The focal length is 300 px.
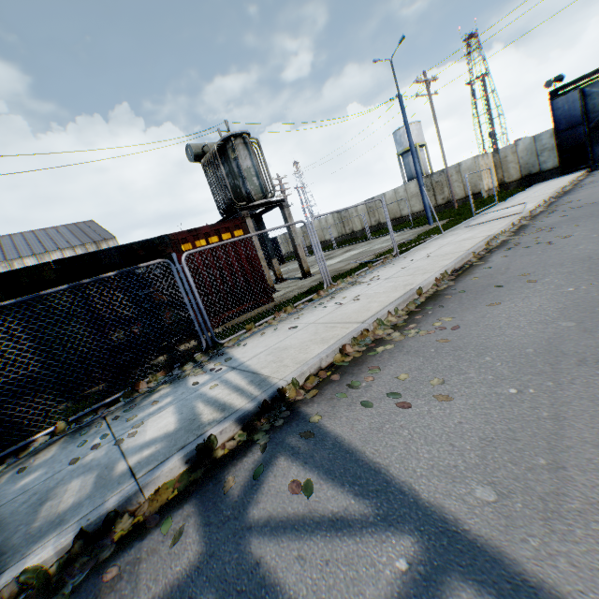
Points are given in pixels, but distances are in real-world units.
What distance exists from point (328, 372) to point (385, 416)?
4.53ft

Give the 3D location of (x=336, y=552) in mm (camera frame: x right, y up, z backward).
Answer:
(225, -1544, -1826)

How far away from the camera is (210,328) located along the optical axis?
246 inches

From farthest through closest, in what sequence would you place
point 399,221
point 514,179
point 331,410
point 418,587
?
1. point 399,221
2. point 514,179
3. point 331,410
4. point 418,587

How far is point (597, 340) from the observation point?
9.70 ft

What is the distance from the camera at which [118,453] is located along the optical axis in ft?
11.5

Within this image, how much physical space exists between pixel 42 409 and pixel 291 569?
7434mm

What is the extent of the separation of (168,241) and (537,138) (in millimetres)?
28814

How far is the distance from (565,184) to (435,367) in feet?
63.9

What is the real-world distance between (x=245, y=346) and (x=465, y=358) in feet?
13.3

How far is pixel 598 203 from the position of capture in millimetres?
9336

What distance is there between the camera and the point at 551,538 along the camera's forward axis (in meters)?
1.54

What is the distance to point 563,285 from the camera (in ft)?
14.5

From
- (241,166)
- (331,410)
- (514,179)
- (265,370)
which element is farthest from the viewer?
(514,179)

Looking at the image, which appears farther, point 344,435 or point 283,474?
point 344,435

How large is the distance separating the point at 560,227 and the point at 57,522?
1116cm

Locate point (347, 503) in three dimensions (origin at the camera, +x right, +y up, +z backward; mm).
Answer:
(342, -1446, -2127)

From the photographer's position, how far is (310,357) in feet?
14.6

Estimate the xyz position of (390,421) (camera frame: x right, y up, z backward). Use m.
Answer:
(0.85, -1.14, -2.80)

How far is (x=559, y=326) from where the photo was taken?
3420mm

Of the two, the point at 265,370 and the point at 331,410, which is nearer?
the point at 331,410

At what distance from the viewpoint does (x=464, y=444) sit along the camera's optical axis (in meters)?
2.28
